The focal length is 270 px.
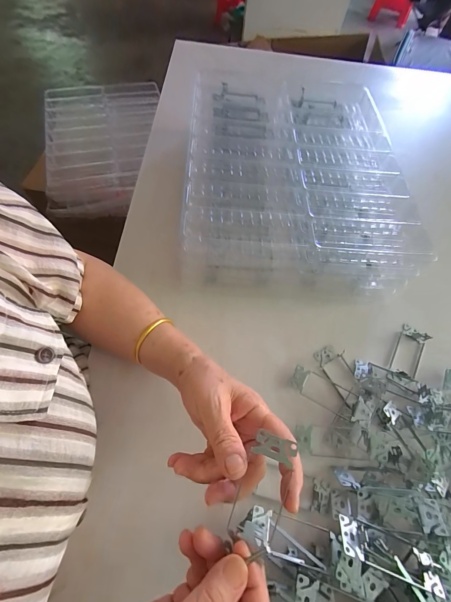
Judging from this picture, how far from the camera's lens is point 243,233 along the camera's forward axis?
392 millimetres

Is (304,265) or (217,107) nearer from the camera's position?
(304,265)

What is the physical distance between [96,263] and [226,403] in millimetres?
259

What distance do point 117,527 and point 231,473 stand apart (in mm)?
186

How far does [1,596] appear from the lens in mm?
162

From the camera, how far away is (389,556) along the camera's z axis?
0.267m

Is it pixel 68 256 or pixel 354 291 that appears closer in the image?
pixel 68 256

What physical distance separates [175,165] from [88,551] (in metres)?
0.581

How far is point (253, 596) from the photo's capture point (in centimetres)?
19.8

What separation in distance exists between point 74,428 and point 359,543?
288 mm

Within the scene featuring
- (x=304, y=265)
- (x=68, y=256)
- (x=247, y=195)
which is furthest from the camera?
(x=247, y=195)

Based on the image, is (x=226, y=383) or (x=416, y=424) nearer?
(x=226, y=383)

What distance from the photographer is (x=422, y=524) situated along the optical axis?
28.2 cm

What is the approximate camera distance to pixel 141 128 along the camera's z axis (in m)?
0.804

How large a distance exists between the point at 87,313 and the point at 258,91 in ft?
1.699

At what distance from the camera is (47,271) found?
271 mm

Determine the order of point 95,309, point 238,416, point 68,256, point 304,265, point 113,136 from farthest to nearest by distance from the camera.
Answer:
point 113,136 > point 304,265 > point 95,309 > point 68,256 > point 238,416

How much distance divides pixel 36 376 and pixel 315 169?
45.7 centimetres

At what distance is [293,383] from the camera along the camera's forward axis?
14.86 inches

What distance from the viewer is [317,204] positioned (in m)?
0.420

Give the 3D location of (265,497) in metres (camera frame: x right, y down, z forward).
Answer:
(0.046, 0.229, 0.320)

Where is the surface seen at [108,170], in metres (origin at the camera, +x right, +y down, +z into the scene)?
(-0.294, -0.328, 0.693)

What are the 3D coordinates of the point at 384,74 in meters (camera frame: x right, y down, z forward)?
(0.457, -0.649, 0.788)
